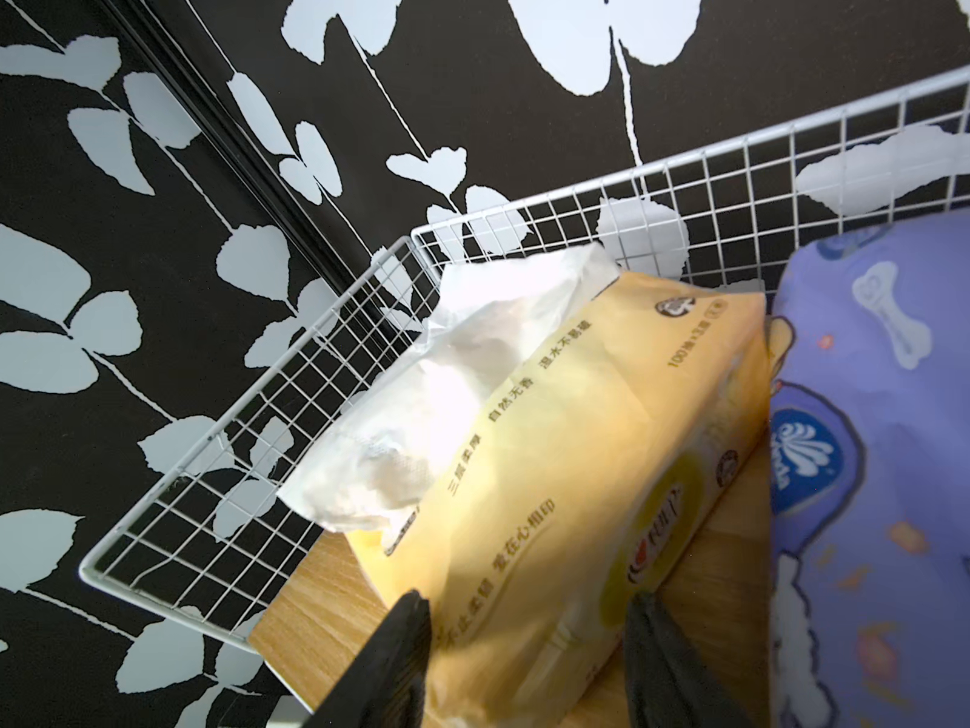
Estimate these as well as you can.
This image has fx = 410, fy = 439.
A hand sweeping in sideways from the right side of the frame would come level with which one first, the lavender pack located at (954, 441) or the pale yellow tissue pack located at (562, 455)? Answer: the lavender pack
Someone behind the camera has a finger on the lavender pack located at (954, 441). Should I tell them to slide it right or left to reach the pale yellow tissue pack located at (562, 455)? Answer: left
